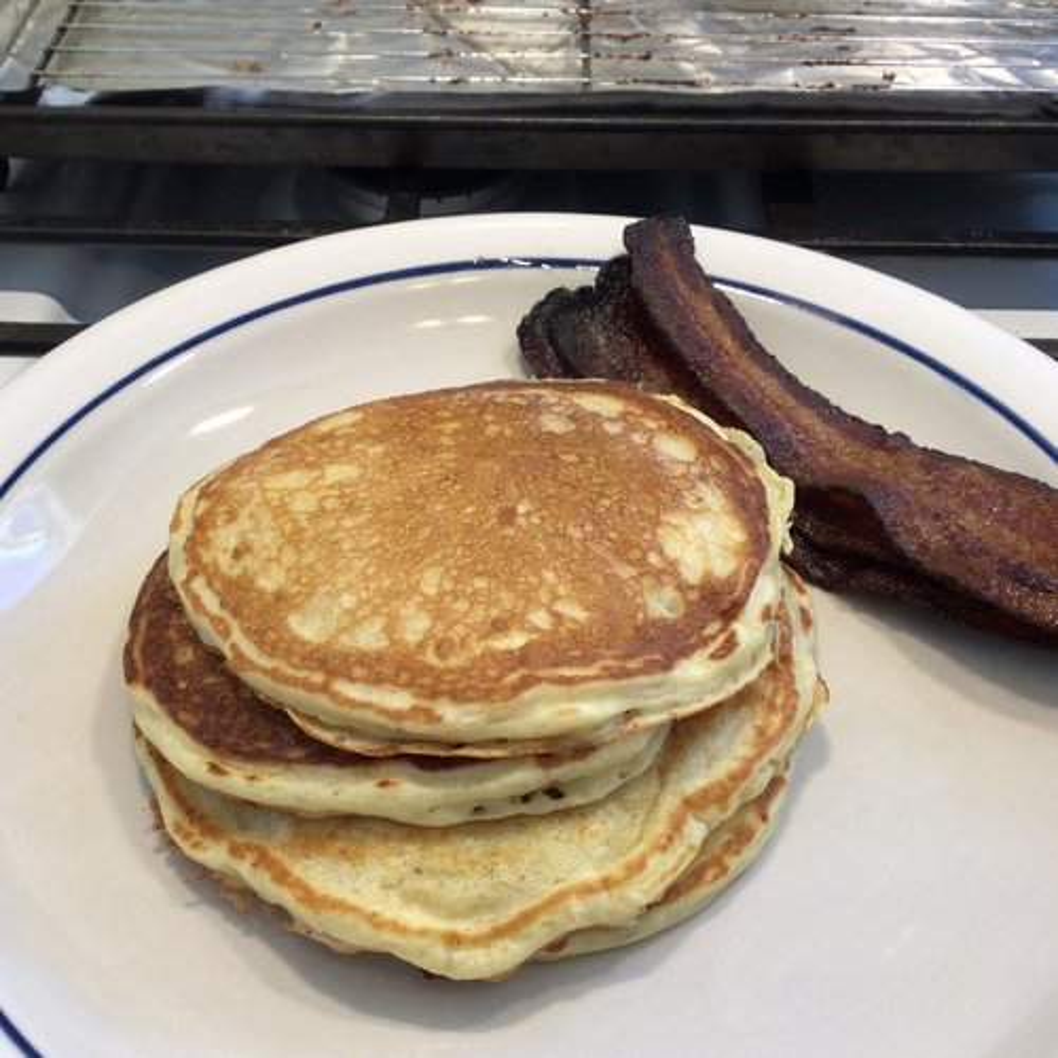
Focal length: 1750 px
Operator: Of the stack of pancake seen at column 475, row 673 and the stove burner, which is a longer way from the camera?
Robot: stove burner
Operator: The pancake seen at column 513, row 855 closer than 20 centimetres to the lens?
Robot: no
Operator: How far off is point column 362, row 779 from whoever took this picture, in cm? Leave out the unit.
Robot: 33.0
Operator: what's the gap in depth from point column 318, row 481 to point column 739, row 411
[cm] Leave out the unit.
Robot: 5.7
Operator: Estimate the camera's range to point column 489, row 561. [cm] Leave out the unit.
Robot: 34.6
